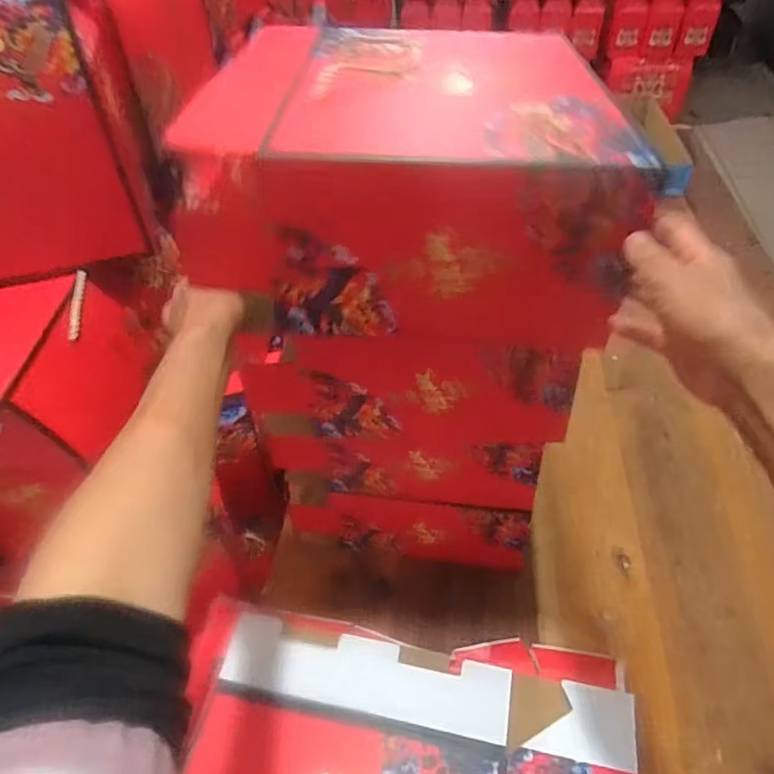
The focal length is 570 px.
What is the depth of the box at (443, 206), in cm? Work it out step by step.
Edges: (167, 149), (662, 173)
True size ≈ 42.2 cm
Apparent size = √((662 − 167)² + (173 − 149)²) = 496 px
Distance = focal length × true size ÷ apparent size = 570 × 42.2 ÷ 496 = 48.5 cm
